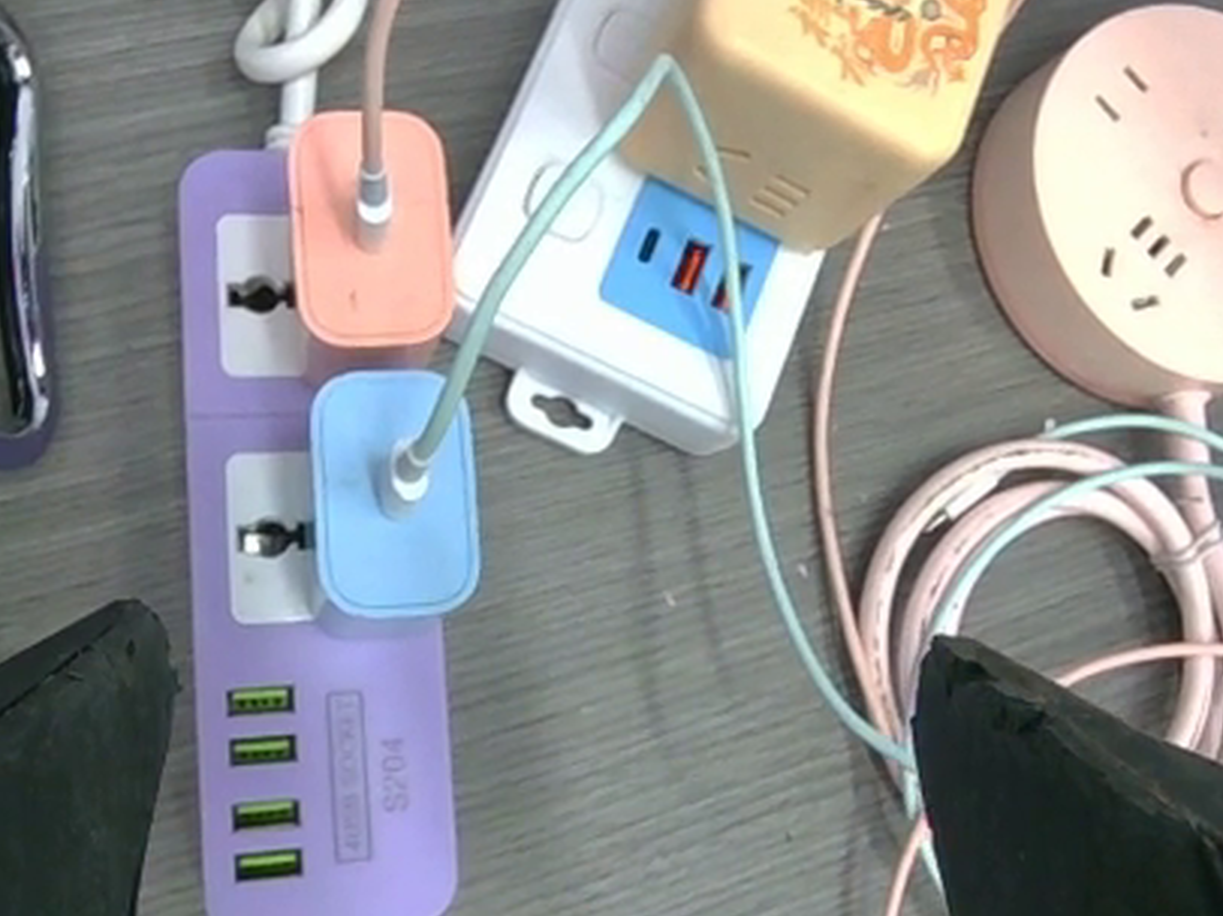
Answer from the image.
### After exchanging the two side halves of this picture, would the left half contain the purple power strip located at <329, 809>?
No

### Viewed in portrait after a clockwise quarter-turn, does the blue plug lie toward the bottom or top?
Top

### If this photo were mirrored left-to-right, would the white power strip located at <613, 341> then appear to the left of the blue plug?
Yes

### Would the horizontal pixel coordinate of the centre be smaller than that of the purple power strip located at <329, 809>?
No

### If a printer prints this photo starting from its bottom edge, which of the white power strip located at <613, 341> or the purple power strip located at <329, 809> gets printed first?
The purple power strip

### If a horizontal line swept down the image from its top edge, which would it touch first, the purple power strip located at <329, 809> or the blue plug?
The blue plug

